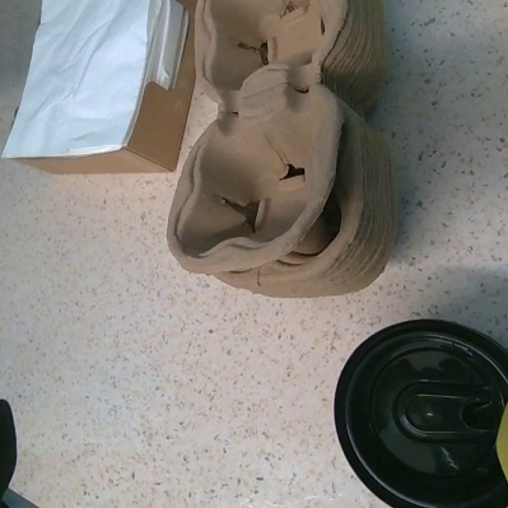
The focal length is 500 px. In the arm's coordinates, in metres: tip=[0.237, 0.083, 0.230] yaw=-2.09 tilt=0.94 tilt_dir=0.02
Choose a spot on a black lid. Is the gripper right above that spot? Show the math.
Black lid: at (427, 386)
Going straight down, the gripper lands at: (471, 403)
Gap right in the image: about -0.019 m
Gap up in the image: about 0.007 m
Image right, in the arm's axes = (cos(yaw), sin(yaw)) = (cos(-2.09), sin(-2.09)) = (-0.496, -0.868)
Image up, in the arm's axes = (-sin(yaw), cos(yaw)) = (0.868, -0.496)
Move = gap right * image right + gap up * image up = -0.019 * (-0.496, -0.868) + 0.007 * (0.868, -0.496) = (0.015, 0.013) m
Goal = tip + move = (0.237, 0.083) + (0.015, 0.013) = (0.252, 0.096) m
Distance to move = sqrt(0.015^2 + 0.013^2) = 0.01985 m
Lined up (within 0.02 m)? 0.01985 < 0.02, so yes
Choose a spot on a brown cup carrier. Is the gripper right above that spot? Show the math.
Brown cup carrier: at (285, 204)
Going straight down, the gripper lands at: (471, 403)
Gap right in the image: about -0.080 m
Gap up in the image: about 0.110 m
Image right, in the arm's axes = (cos(yaw), sin(yaw)) = (cos(-2.09), sin(-2.09)) = (-0.496, -0.868)
Image up, in the arm's axes = (-sin(yaw), cos(yaw)) = (0.868, -0.496)
Move = gap right * image right + gap up * image up = -0.080 * (-0.496, -0.868) + 0.110 * (0.868, -0.496) = (0.135, 0.015) m
Goal = tip + move = (0.237, 0.083) + (0.135, 0.015) = (0.372, 0.098) m
Distance to move = sqrt(0.135^2 + 0.015^2) = 0.136 m
Lined up (within 0.02 m)? 0.136 >= 0.02, so no
